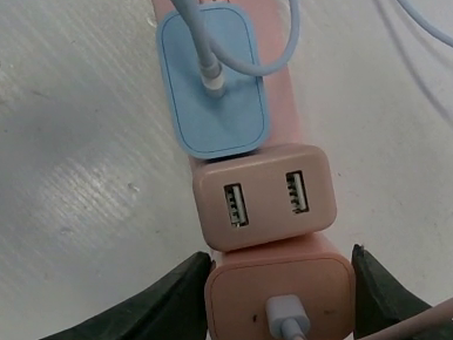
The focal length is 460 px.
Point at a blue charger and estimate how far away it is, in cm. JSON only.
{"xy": [228, 126], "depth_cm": 12.6}
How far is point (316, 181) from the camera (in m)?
0.13
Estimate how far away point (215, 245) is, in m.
0.13
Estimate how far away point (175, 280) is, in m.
0.11
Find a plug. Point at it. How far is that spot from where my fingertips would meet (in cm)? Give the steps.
Where the fingertips would meet: pixel (279, 262), depth: about 14.9 cm
Plug: pixel (269, 196), depth: about 12.6 cm
Ahead = object depth - fingertip depth = 12.6 - 14.9 = -2.3 cm
Right of the fingertips: about -0.2 cm
Down from the fingertips: about -2.1 cm
Total distance = sqrt(ahead^2 + right^2 + down^2) = sqrt((-2.3)^2 + (-0.2)^2 + (-2.1)^2) = 3.1 cm
